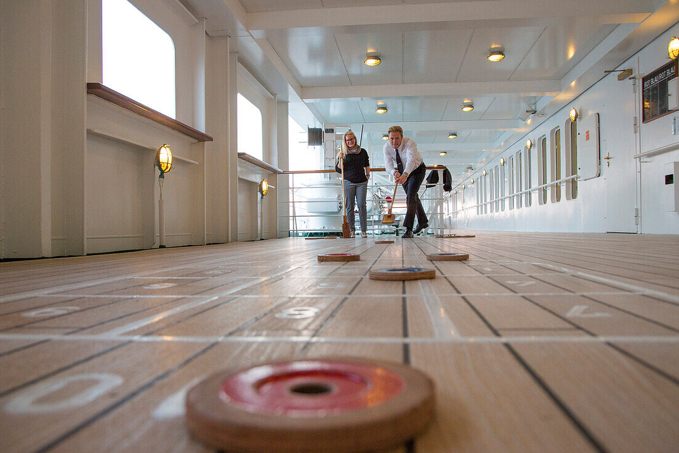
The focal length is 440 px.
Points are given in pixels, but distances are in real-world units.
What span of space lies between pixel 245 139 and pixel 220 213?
1.54 meters

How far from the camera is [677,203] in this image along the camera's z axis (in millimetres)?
4182

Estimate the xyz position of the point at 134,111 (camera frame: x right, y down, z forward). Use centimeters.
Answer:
(-136, -76, 294)

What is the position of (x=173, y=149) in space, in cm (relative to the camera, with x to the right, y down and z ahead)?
(-142, -65, 378)

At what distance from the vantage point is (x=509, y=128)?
8.98 m

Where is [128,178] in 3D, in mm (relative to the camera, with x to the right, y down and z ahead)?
(-1506, -343, 3163)

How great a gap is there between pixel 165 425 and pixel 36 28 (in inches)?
107

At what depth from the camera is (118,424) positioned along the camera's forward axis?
305 mm

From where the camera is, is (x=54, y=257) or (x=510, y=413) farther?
(x=54, y=257)

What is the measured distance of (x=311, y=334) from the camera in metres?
0.57

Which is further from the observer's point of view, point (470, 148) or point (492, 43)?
point (470, 148)

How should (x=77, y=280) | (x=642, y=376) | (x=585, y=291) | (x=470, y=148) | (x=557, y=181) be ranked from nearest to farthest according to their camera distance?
1. (x=642, y=376)
2. (x=585, y=291)
3. (x=77, y=280)
4. (x=557, y=181)
5. (x=470, y=148)

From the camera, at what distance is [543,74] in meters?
6.25

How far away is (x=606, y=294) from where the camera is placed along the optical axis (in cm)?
85

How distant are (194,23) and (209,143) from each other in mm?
1107

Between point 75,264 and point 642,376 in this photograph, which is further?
point 75,264

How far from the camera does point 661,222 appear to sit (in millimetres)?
4557

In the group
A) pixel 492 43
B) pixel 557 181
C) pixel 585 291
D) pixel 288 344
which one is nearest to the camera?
pixel 288 344

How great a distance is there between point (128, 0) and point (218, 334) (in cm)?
345

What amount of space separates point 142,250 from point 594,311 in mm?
3203

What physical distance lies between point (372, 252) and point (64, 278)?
1433mm

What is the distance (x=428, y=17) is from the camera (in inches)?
170

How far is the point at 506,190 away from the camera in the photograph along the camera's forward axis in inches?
436
